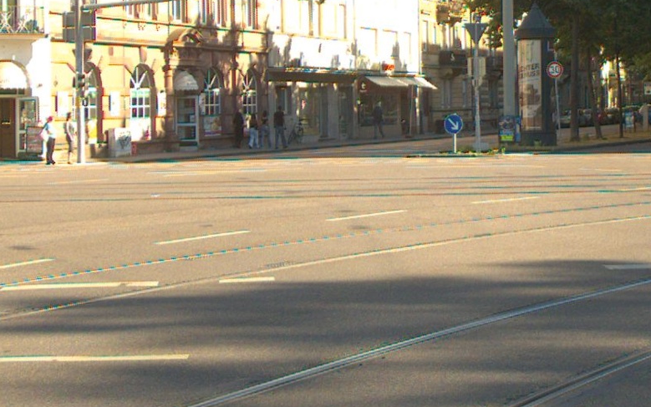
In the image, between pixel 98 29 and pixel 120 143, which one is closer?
pixel 98 29

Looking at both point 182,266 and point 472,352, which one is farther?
point 182,266

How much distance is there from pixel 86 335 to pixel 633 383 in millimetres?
3665

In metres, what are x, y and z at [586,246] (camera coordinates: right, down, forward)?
(2.57, 0.40, 13.25)

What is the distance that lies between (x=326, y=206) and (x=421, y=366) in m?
11.2

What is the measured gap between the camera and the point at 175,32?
5724cm

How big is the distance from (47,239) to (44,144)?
110 feet

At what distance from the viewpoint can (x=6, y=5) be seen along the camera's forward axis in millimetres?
47848

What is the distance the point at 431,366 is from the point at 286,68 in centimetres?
5777

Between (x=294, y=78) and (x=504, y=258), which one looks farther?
(x=294, y=78)

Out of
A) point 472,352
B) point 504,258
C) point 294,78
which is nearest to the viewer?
point 472,352

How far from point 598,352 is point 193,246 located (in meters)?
7.15

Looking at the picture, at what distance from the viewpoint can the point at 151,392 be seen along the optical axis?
23.8 feet

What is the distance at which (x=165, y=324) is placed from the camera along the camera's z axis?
9263mm

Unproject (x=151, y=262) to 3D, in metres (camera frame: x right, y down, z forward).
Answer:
(-1.67, 0.54, 13.17)

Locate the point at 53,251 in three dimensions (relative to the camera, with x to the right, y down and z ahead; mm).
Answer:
(-2803, 466, 14164)

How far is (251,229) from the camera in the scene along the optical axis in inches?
631

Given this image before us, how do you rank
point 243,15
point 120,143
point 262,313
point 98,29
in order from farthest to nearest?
point 243,15 > point 120,143 > point 98,29 > point 262,313

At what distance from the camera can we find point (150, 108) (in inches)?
2218

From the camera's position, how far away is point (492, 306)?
9.72m

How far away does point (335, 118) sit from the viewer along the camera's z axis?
239 ft

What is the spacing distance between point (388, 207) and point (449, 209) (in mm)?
944

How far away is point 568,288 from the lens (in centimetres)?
1051
